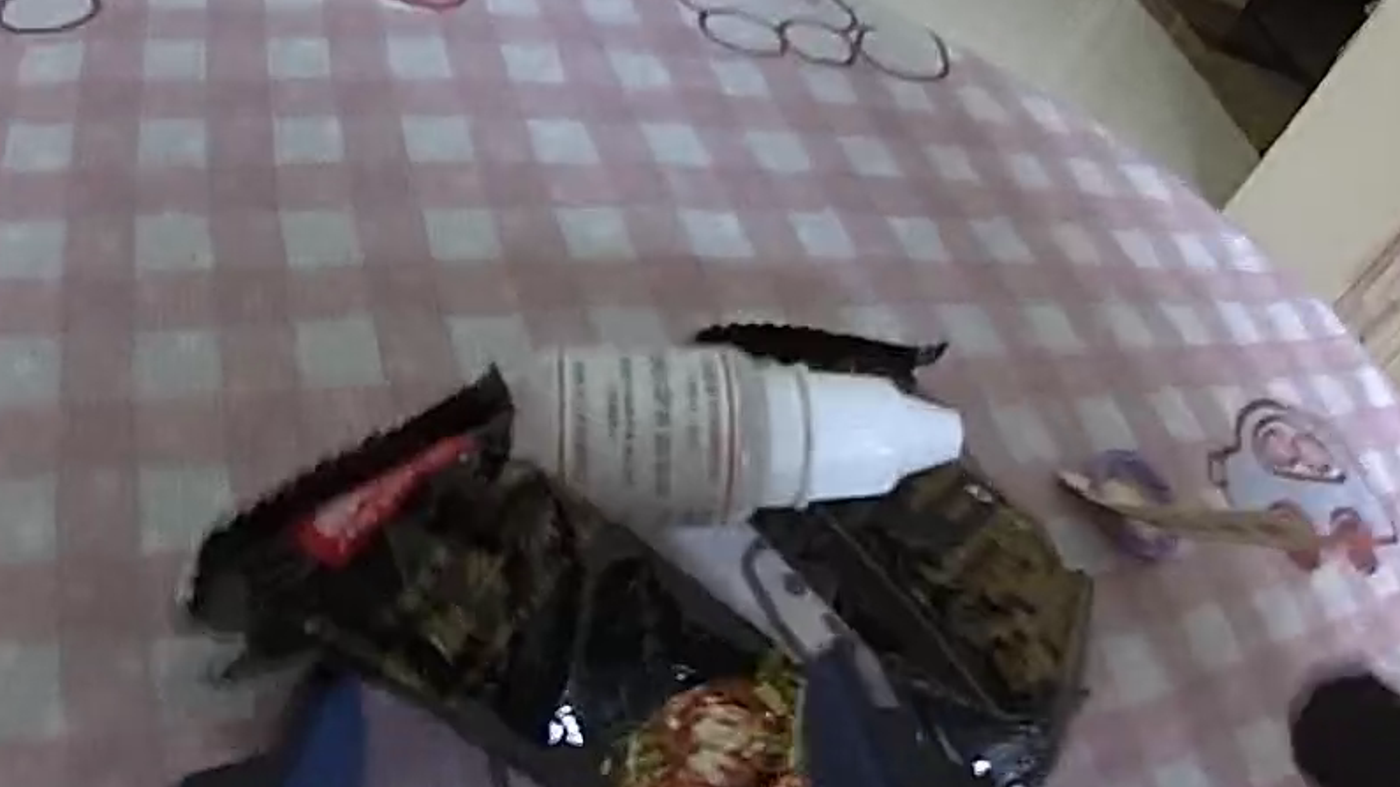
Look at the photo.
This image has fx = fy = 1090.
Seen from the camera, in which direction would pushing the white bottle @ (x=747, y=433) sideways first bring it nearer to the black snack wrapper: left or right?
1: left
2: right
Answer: 1
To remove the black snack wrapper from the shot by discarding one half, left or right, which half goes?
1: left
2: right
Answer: 1
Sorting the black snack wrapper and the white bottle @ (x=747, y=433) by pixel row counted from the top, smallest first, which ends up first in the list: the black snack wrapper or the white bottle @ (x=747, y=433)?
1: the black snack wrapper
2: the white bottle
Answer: 2
